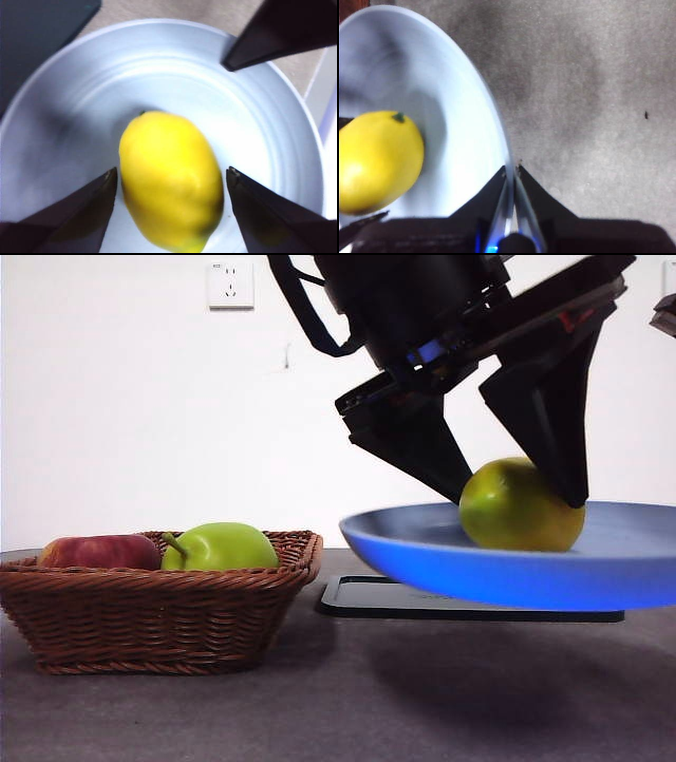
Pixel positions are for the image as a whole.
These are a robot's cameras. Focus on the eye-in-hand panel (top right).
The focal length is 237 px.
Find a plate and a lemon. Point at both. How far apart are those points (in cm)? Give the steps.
Plate: pixel (460, 132), depth: about 16.6 cm
Lemon: pixel (375, 158), depth: about 14.9 cm
Offset in the image plane: about 5.1 cm
Depth offset = 16.6 - 14.9 = 1.7 cm
Total distance = sqrt(offset in the image plane^2 + depth offset^2) = sqrt(5.1^2 + 1.7^2) = 5.4 cm
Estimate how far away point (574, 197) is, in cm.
20.2
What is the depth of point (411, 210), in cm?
19.1
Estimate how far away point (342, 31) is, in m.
0.162
